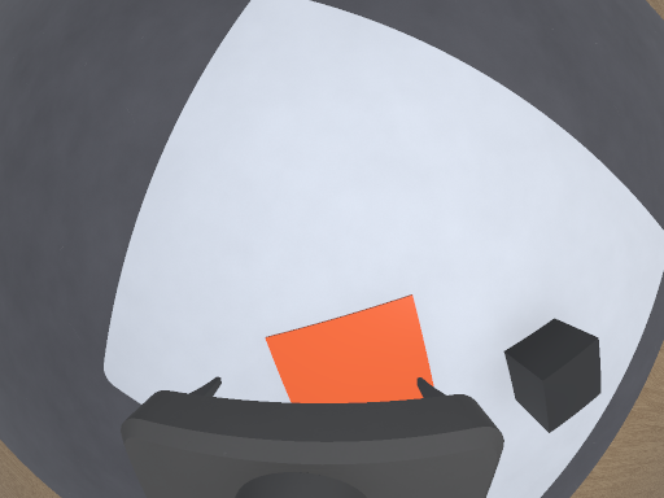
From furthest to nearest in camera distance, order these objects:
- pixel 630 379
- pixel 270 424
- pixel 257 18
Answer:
pixel 630 379 > pixel 257 18 > pixel 270 424

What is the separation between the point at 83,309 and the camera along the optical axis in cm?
17.3

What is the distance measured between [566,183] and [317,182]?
167mm

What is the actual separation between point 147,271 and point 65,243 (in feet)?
0.285

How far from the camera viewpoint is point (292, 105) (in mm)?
161

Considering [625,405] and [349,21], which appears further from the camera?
[625,405]

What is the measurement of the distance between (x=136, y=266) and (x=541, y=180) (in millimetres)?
265

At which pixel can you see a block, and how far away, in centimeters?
[555, 372], 12.5 centimeters

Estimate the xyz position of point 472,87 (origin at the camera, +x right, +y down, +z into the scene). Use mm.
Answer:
(88, -100, 159)

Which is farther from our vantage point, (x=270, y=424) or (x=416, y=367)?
(x=416, y=367)

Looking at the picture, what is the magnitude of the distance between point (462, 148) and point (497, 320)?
10.8cm

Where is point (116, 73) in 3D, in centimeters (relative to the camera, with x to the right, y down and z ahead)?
(-15.9, -13.0, 16.1)

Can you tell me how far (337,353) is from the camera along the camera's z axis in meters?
0.169

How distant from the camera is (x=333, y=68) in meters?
0.159

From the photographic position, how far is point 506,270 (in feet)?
0.548

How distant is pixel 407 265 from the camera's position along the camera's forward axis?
0.167m

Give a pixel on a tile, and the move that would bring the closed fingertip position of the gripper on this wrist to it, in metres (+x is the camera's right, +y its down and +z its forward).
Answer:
(354, 357), offset (0.021, -0.010, 0.017)

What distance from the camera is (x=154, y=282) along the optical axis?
169 millimetres

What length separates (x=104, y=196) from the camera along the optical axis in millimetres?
167
